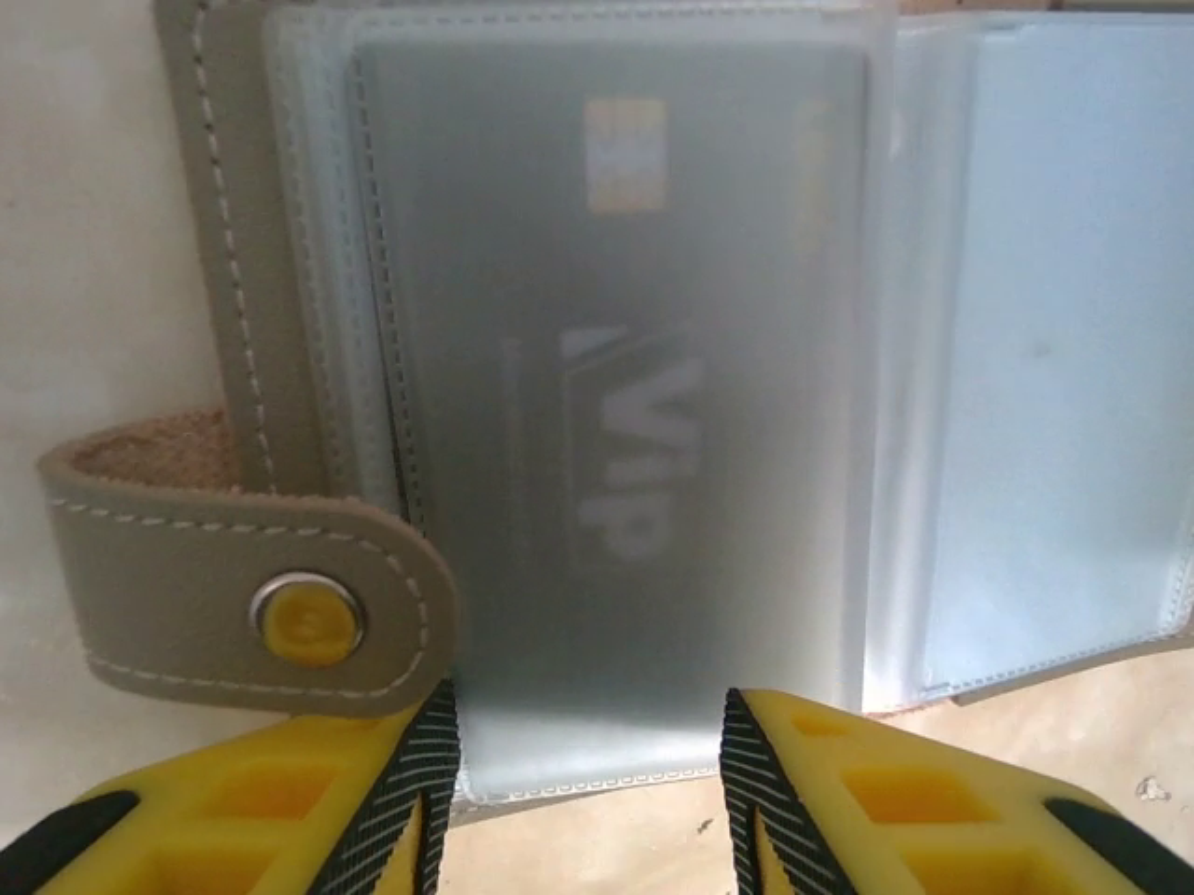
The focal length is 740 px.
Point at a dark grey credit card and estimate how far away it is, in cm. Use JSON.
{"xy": [616, 250], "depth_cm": 7.6}
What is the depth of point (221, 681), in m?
0.068
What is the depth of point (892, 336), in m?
0.090
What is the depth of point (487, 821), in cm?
10.6
